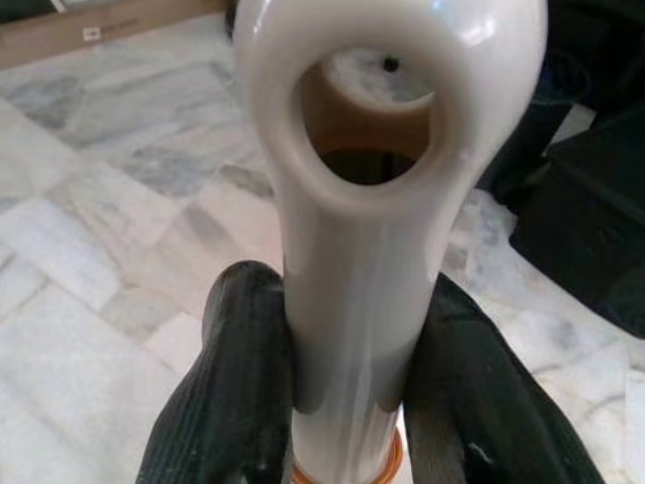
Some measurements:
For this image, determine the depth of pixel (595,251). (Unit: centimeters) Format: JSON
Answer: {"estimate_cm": 99.8}
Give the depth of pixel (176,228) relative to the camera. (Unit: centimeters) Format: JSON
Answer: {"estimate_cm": 109.8}
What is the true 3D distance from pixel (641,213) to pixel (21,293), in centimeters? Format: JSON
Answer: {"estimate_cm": 109.0}
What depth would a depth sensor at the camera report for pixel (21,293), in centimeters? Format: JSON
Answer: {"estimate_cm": 94.9}
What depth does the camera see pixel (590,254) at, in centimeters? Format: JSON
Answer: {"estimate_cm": 101.1}
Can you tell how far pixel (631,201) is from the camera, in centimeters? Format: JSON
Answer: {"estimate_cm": 92.6}
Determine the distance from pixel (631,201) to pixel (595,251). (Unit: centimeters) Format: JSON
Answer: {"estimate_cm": 11.4}
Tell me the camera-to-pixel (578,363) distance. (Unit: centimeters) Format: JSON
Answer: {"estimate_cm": 97.0}
